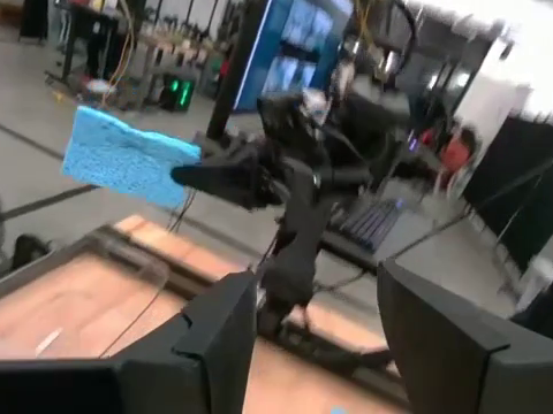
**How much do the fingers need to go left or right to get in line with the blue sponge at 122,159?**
left 14.7cm

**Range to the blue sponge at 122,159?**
about 32.6cm

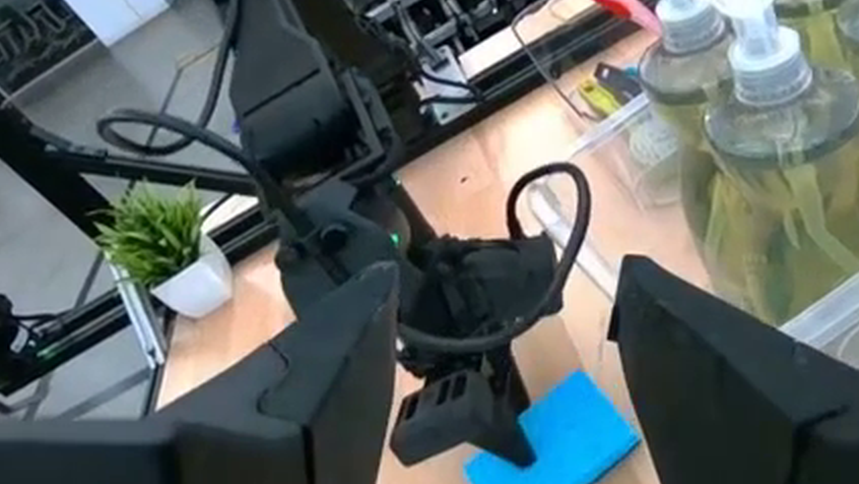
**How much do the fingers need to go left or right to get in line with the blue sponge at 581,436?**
right 8.0cm

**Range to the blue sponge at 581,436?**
about 41.2cm

